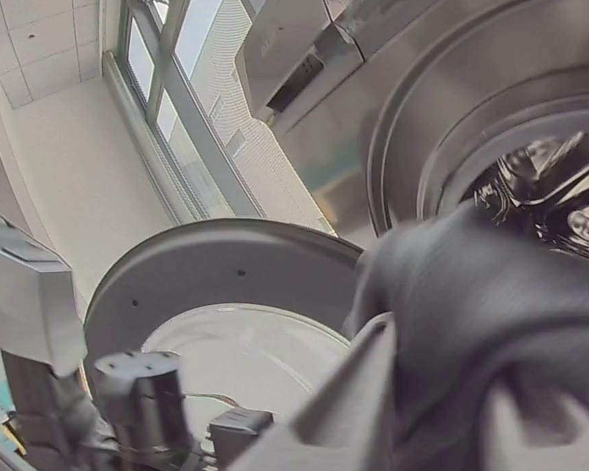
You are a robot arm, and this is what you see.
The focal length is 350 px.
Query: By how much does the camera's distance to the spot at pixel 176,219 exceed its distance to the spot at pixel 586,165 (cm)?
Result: 343.4
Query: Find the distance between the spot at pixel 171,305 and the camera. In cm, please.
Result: 39.0
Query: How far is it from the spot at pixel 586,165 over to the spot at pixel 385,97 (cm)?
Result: 37.0
